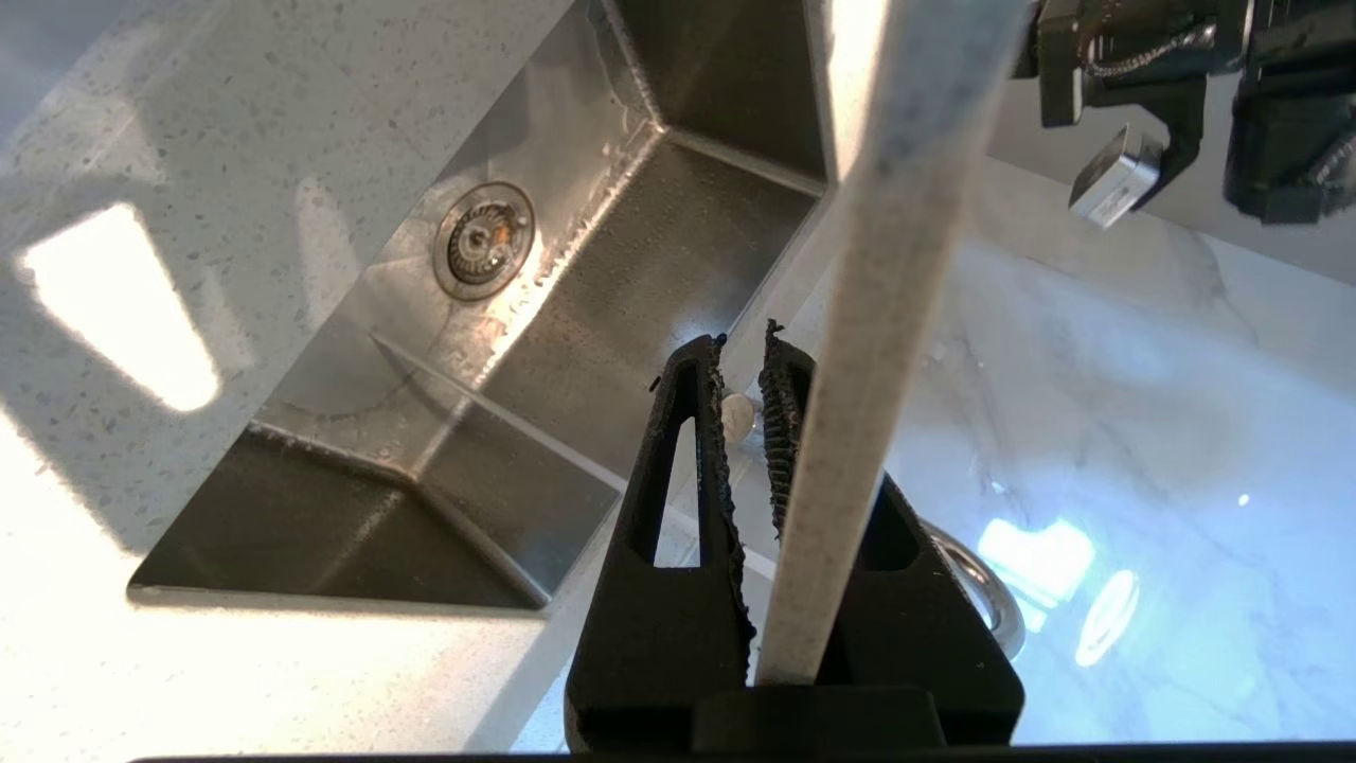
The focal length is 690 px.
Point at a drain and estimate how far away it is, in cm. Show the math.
Position in the image: (482, 245)
Edges: (455, 296), (511, 185)
Size in the image = sqrt((511 - 455)**2 + (296 - 185)**2) = 124 px
Real size ~ 11.6 cm
Distance from the camera = focal length * real size / size in the image = 690 * 11.6 / 124 = 64.5 cm
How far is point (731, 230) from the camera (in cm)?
72.9
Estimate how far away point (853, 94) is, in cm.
61.6
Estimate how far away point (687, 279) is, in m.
0.720
